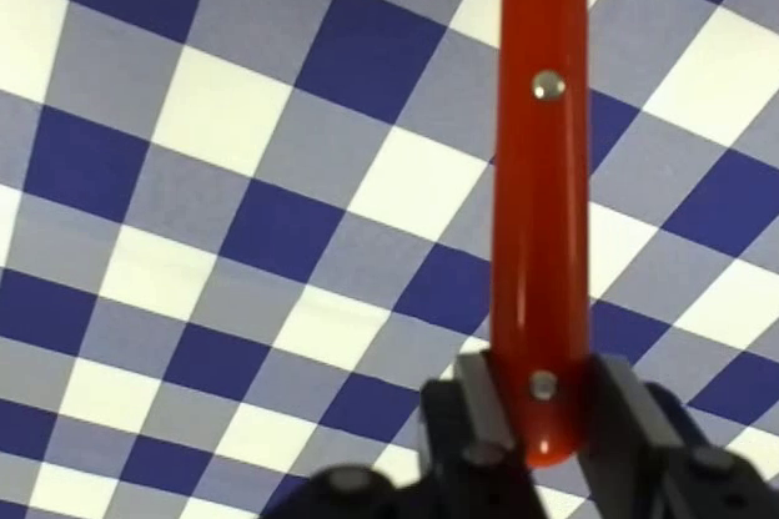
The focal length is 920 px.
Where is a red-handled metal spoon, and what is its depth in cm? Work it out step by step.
Pixel: (543, 190)
Endpoints: (493, 167), (588, 167)
Apparent size = 588 - 493 = 95 px
Actual size ≈ 1.6 cm
Depth = focal length · actual size / apparent size = 920 · 1.6 / 95 = 15.5 cm
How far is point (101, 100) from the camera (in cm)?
33.4
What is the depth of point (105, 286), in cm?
39.9
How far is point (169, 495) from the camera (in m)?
0.510
